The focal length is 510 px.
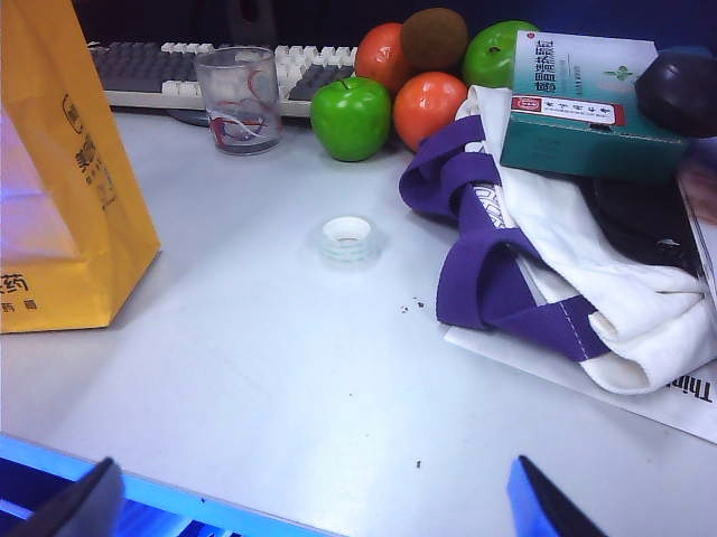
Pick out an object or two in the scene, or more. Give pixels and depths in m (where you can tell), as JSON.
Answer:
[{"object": "green apple", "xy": [352, 116], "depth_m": 0.471}, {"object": "green medicine box", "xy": [589, 107], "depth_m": 0.330}, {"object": "purple-and-white cloth bag", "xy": [538, 270], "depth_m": 0.286}, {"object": "clear glass", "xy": [239, 99]}, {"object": "orange-red fruit", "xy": [431, 110], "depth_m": 0.465}, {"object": "white table", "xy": [280, 369], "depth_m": 0.289}]

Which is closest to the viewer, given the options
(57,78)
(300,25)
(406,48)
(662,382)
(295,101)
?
(662,382)

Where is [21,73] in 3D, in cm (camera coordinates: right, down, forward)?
(-16.2, -9.1, 24.0)

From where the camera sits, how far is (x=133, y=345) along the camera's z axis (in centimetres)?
31.0

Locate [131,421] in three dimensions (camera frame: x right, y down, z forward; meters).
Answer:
(-0.120, 0.080, 0.264)

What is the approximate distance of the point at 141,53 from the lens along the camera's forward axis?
68.5cm

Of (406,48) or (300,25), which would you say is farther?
(300,25)

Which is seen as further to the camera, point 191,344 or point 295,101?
point 295,101

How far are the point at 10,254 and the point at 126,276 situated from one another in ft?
0.221

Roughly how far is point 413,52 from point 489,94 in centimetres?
9.5

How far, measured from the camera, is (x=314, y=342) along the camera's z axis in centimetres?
30.6

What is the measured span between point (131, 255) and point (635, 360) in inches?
11.99

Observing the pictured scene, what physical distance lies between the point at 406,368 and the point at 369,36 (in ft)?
1.264

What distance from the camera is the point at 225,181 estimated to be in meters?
0.486

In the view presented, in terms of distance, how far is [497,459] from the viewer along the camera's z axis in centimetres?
23.9

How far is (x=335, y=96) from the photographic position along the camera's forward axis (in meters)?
0.478

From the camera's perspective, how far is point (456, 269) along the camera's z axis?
28.7 cm

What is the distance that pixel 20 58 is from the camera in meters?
0.240
